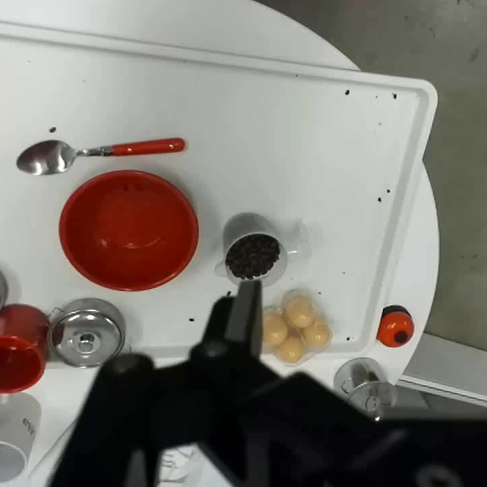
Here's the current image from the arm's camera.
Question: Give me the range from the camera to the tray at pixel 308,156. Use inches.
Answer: approx. 26.7 in

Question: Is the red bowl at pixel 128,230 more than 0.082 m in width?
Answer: yes

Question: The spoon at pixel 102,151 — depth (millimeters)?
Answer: approx. 605 mm

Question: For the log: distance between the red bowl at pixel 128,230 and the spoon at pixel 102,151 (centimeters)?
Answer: approx. 10.7 cm

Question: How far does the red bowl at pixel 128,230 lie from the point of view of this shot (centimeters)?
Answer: approx. 64.8 cm

